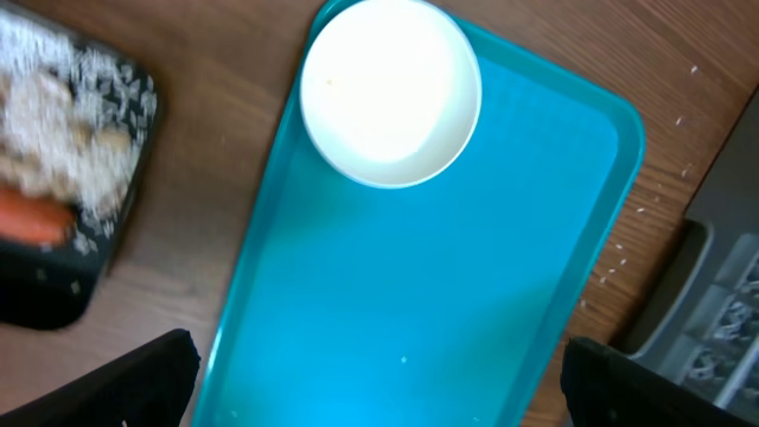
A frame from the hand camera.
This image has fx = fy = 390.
How far should the end effector advance along its axis to be level with the black tray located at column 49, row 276, in centimetres? A rough figure will do. Write numbers in words.
fifteen centimetres
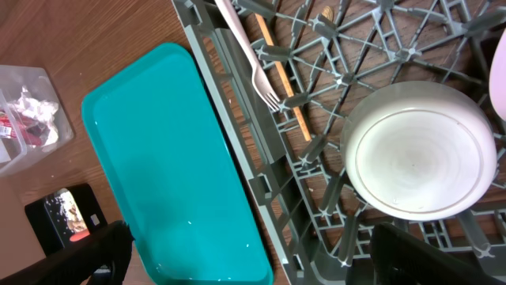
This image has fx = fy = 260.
How far should the end effector advance along its axis to be level with the thin wooden chopstick, in centimetres? A rough figure will do. Write numbers in words.
twenty-three centimetres
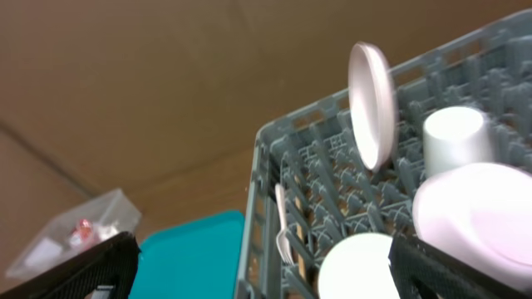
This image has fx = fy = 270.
How far should the end effector advance along its axis to be level with the white plastic fork located at column 279, row 194, in centimetres? A rough figure will do. Write numbers in words.
thirty-two centimetres
